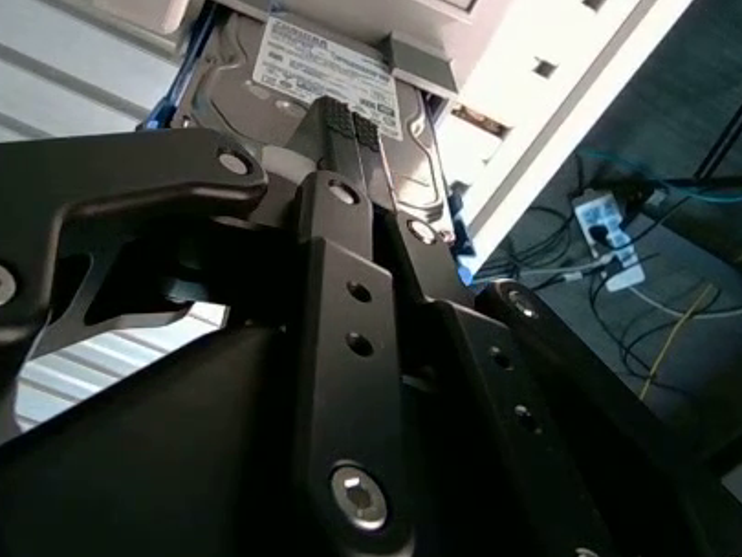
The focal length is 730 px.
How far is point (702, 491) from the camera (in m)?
0.09
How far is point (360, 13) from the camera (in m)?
0.35
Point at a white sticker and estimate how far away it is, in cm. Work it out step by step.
Location: (303, 65)
Endpoints: (261, 48), (397, 104)
Size in the image = √((397 − 261)² + (104 − 48)²) = 147 px
Physical size ≈ 6.1 cm
Distance = focal length × physical size ÷ size in the image = 730 × 6.1 ÷ 147 = 30.3 cm
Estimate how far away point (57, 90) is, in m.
0.39
